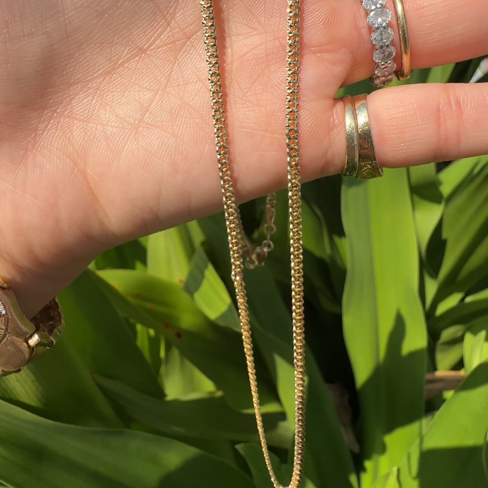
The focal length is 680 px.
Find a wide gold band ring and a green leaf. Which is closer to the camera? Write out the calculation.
Wide gold band ring: pixel (359, 140), depth ≈ 16.7 cm
Green leaf: pixel (383, 317), depth ≈ 20.2 cm
Compare the depths: 16.7 < 20.2
Closer to the camera: wide gold band ring
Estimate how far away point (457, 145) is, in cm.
16.6
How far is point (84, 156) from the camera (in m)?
0.173
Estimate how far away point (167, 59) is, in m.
0.170
